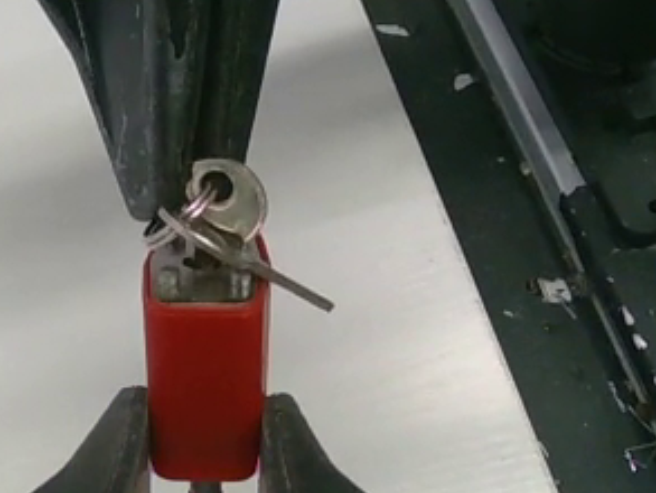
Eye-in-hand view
Question: Depth-wise, the spot at (448,317) or the spot at (180,417): which comes first?
Answer: The spot at (180,417) is nearer the lens.

Question: whats closer to the camera the spot at (95,473) or the spot at (336,43)
Answer: Closer: the spot at (95,473)

Question: What is the distance between the camera and the spot at (92,422), in inches?
Answer: 12.6 inches from the camera.

Question: How far are the spot at (448,317) and the spot at (180,417) from each other, in inches?
Answer: Best guess: 8.5 inches.

Question: Judge whether the spot at (175,220) lies more than 11 inches away from the camera. (Y/N)
Answer: N.

Question: Quick sanity check: the spot at (265,453) more than 8.5 inches out from the camera? (Y/N)
Answer: N.

Question: Next, the distance between the spot at (175,220) and the spot at (265,453). [inches]
Answer: I'd say 1.4 inches.

